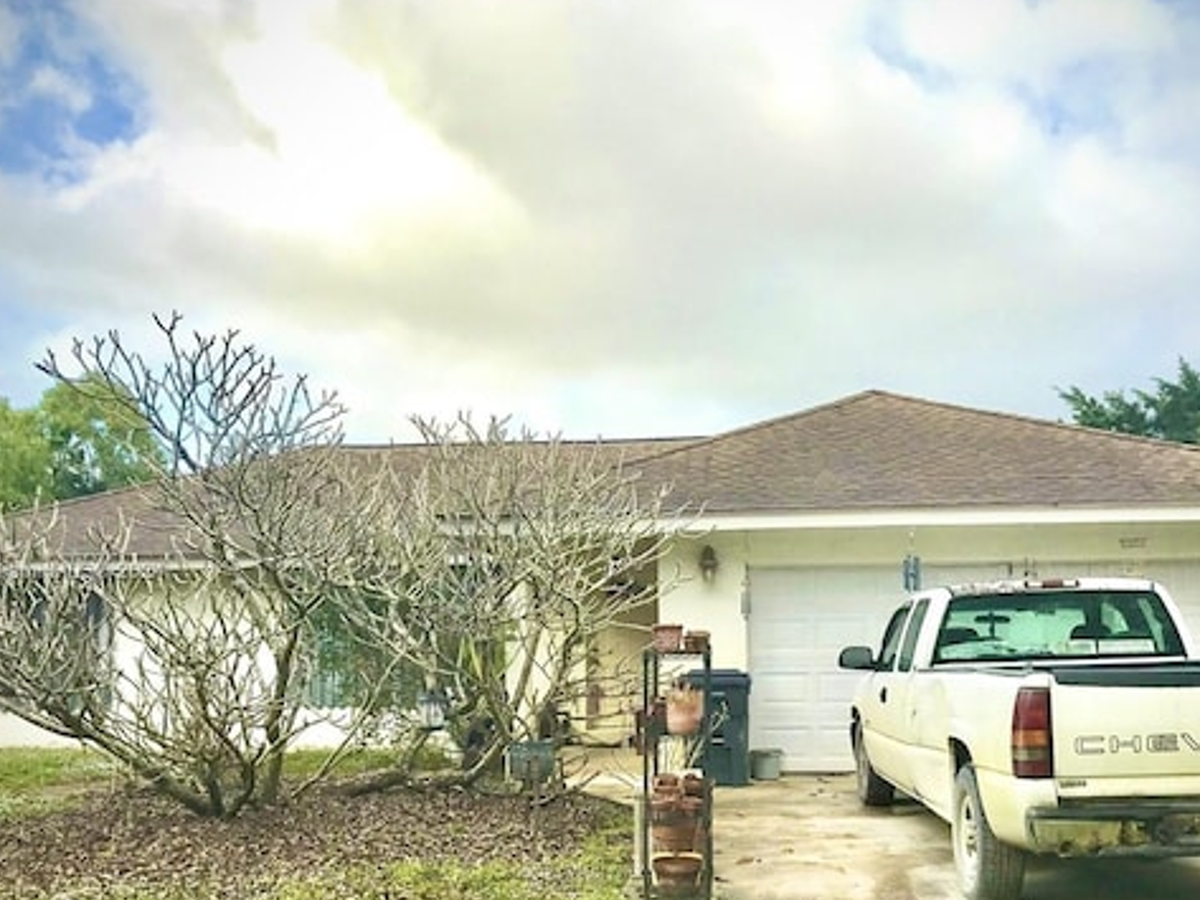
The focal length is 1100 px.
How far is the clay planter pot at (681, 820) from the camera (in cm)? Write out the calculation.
Edge pixels: (677, 795), (677, 852)
Real span ≈ 30.4 cm
Span in the image = 852 − 795 = 57 px
Distance = focal length × real span ÷ span in the image = 1100 × 30.4 ÷ 57 = 586.7 cm
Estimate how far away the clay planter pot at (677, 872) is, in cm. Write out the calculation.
Edge pixels: (651, 869), (704, 869)
Real span ≈ 27.4 cm
Span in the image = 704 − 651 = 53 px
Distance = focal length × real span ÷ span in the image = 1100 × 27.4 ÷ 53 = 568.7 cm
